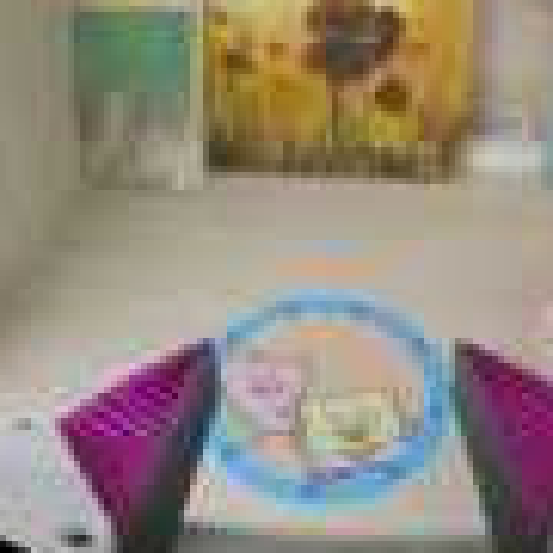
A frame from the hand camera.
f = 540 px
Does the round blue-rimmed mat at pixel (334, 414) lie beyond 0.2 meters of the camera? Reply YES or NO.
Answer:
YES
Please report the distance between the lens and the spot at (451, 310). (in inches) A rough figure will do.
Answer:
20 inches
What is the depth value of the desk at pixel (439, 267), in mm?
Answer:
560 millimeters
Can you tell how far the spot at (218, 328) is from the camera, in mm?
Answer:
518 millimeters
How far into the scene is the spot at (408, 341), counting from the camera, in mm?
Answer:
489 millimeters
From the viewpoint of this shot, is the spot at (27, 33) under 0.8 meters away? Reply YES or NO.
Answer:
YES
